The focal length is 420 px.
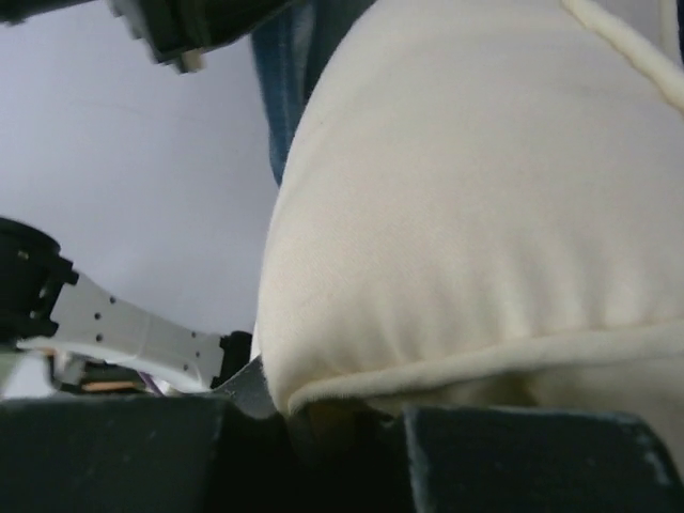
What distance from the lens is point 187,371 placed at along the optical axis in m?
0.45

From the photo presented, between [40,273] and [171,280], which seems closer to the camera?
[40,273]

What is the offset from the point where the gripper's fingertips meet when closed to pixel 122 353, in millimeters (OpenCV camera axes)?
(-202, 67, 241)

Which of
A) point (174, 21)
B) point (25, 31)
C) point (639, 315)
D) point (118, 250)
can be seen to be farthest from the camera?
point (118, 250)

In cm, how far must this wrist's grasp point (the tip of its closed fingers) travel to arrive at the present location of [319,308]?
7.1

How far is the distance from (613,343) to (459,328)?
0.078 ft

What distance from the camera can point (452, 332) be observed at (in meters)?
0.07

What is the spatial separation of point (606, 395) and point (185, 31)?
0.549 feet

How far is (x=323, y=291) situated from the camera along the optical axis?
0.260 feet

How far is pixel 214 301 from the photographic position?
2.829 ft

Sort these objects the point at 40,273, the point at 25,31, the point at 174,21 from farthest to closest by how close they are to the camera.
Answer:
1. the point at 25,31
2. the point at 40,273
3. the point at 174,21

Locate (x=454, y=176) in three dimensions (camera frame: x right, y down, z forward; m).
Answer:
(0.021, -0.016, 0.079)

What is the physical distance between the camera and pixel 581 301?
0.07m

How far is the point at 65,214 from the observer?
71.0 centimetres

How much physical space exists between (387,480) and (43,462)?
26mm

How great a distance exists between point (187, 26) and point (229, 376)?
1.378 ft

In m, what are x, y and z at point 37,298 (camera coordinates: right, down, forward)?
(-0.239, 0.030, 0.325)

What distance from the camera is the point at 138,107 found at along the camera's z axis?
0.65m

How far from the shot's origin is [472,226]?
7.5 centimetres

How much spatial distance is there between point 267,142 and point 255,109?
57mm

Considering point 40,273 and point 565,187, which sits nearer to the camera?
point 565,187

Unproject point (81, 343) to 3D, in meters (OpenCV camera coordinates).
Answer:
(-0.222, 0.071, 0.354)

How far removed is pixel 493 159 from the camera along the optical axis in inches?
3.09

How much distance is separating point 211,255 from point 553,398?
793mm

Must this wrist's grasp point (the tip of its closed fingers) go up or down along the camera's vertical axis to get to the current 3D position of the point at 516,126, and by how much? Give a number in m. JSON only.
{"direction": "up", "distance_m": 0.046}

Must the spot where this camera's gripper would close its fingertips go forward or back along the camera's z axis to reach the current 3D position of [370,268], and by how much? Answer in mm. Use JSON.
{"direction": "back", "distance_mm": 72}

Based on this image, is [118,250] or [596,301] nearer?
[596,301]
